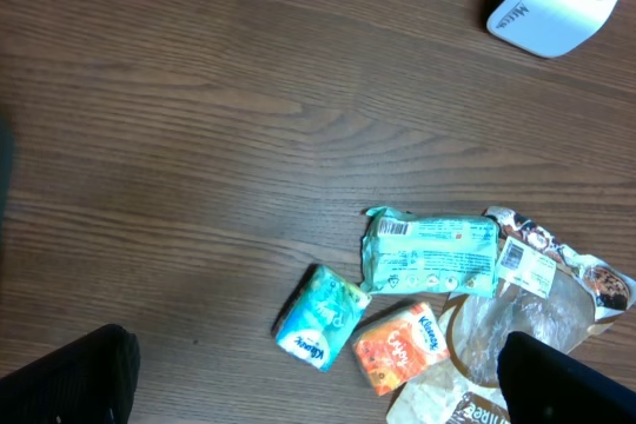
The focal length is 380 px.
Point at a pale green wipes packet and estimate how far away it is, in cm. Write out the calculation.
Location: (429, 254)
Opposite edges: (363, 249), (497, 254)
Size in the image = √((497 - 363)² + (254 - 249)²) = 134 px
True size ≈ 11.6 cm
Depth = focal length · true size / size in the image = 380 · 11.6 / 134 = 32.9 cm
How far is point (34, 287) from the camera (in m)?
0.300
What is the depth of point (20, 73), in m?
0.303
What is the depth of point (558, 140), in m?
0.387
